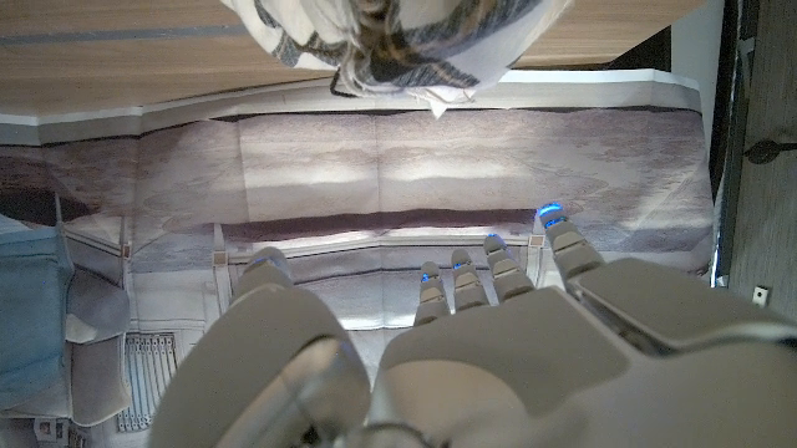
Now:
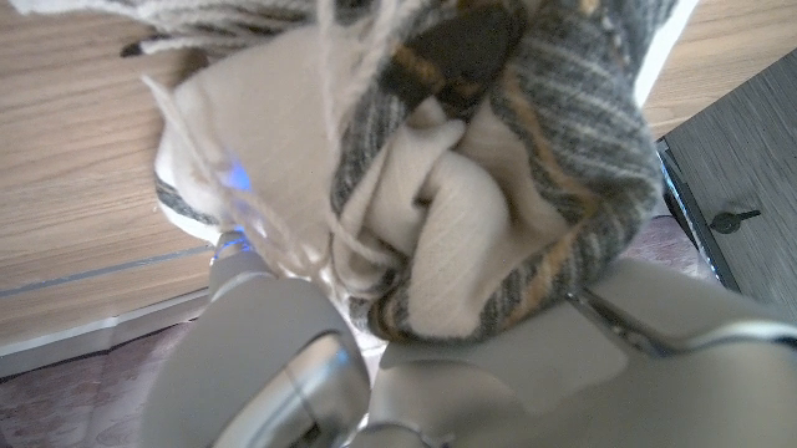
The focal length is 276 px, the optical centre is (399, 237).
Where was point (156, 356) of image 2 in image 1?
[183, 146]
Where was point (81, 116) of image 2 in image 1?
out of view
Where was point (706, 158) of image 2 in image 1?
[788, 71]
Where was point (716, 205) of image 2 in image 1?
[764, 131]
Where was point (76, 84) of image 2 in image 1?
out of view
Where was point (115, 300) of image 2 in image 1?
[138, 83]
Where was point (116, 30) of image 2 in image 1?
out of view
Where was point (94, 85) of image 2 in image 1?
out of view
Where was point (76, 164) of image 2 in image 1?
out of view
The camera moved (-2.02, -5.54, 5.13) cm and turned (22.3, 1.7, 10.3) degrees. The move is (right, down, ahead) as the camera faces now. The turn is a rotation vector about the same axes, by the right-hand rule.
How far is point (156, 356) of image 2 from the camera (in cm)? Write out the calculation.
Match in image 1: (183, 146)
Lens distortion: small, but non-square pixels can throw off triangulation
Depth by eye ≈ 43.5 cm
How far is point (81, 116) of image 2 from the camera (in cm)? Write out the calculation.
Match in image 1: out of view, so can't triangulate
Depth by eye ≈ 13.7 cm
